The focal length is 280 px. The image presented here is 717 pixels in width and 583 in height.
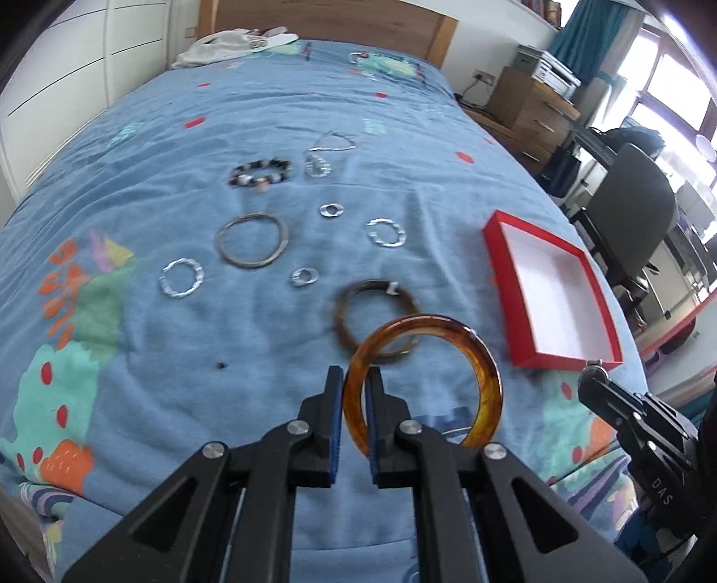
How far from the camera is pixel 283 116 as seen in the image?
417 mm

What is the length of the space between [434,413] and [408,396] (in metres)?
0.03

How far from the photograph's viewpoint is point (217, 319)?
0.20 metres

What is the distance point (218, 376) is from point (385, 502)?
0.15 metres

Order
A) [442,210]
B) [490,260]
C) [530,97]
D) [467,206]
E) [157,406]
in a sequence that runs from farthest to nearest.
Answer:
[530,97] → [467,206] → [442,210] → [490,260] → [157,406]

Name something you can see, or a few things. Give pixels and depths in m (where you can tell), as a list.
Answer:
- darker brown bangle (358, 295)
- silver chain (319, 167)
- amber bangle (424, 381)
- thin metal bangle (251, 242)
- twisted silver ring (181, 278)
- bedspread (268, 112): 0.419 m

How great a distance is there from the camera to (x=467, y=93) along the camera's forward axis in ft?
4.57

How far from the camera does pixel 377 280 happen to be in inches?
9.63

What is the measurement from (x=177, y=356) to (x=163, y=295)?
0.198 ft

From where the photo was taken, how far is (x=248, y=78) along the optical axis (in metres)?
0.59

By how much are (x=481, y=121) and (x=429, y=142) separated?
4.038ft

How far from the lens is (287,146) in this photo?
346mm

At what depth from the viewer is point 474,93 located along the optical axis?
138.5 centimetres

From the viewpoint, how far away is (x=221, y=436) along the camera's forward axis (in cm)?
15.9

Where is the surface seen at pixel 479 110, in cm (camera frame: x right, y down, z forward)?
(82.1, -125.0, 134.5)

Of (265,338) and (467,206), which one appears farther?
(467,206)

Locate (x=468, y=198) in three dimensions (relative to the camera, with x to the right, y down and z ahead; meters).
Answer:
(0.178, -0.160, 0.382)
